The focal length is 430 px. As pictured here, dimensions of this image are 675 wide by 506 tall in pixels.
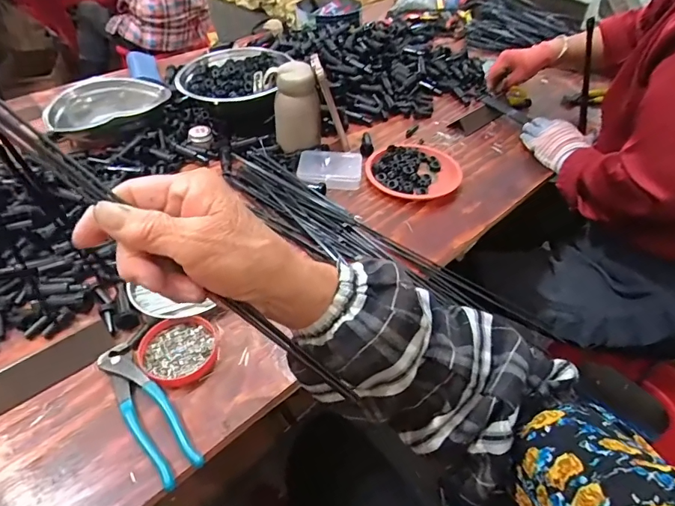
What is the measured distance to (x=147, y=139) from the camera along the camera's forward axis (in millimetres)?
761

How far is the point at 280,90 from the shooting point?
71.5cm

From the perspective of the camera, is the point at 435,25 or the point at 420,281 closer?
the point at 420,281

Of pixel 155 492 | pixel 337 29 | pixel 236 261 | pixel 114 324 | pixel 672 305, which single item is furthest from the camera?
pixel 337 29

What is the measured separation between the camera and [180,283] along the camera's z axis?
0.252m

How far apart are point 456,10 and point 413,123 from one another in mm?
739

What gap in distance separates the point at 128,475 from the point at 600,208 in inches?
26.45

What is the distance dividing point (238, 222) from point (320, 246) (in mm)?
351

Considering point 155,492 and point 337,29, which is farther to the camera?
point 337,29

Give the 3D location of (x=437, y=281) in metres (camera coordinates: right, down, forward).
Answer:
(0.131, 0.038, 0.563)

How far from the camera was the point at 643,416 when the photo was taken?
1.224 m

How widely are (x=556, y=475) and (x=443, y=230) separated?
1.422ft

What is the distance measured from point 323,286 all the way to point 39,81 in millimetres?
2759

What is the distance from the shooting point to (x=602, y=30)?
884mm

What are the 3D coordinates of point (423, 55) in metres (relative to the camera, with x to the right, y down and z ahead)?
(0.210, -0.479, 1.040)

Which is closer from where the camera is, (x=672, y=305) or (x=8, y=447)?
(x=8, y=447)

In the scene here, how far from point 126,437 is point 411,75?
2.867 feet

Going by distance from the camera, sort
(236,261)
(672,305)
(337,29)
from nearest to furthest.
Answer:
1. (236,261)
2. (672,305)
3. (337,29)

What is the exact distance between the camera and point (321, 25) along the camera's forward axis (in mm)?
1123

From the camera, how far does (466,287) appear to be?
558mm

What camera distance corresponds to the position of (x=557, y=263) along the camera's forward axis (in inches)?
31.68

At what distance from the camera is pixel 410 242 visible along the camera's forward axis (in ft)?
2.043

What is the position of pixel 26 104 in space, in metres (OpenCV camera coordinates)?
(-0.678, -0.324, 0.933)
